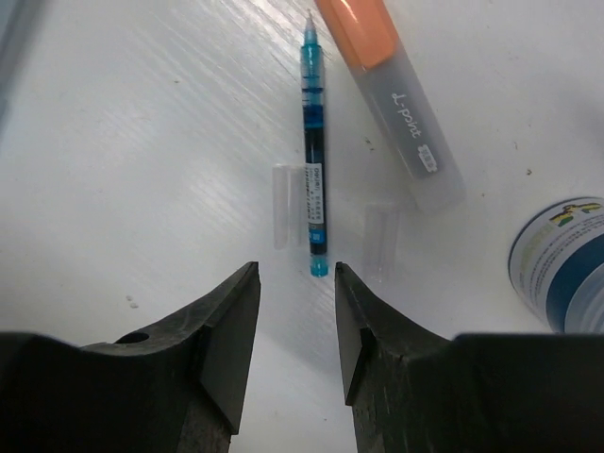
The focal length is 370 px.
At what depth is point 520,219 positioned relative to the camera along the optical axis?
183 mm

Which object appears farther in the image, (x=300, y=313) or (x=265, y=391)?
(x=265, y=391)

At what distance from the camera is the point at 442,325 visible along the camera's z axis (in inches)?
8.11

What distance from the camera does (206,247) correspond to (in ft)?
0.650

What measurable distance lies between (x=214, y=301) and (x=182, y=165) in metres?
0.104

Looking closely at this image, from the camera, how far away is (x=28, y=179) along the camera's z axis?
191 mm

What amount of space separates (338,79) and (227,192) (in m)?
0.076

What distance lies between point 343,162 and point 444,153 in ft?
0.151

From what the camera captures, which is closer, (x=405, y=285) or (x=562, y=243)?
(x=562, y=243)

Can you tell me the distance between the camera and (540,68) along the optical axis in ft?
0.524

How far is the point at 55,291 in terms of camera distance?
0.214 meters

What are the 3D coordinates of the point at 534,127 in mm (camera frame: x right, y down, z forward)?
(103, -44, 168)

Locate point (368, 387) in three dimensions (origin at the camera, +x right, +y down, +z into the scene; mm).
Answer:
(10, 28, 62)

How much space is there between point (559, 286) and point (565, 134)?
0.071 metres

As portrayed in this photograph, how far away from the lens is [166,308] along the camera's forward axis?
0.698 feet

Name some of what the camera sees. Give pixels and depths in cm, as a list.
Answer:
- blue pen [314,188]: 17.7 cm
- orange-capped marker [396,94]: 15.4 cm

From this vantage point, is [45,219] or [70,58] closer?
[70,58]

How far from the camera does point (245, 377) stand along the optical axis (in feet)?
0.406
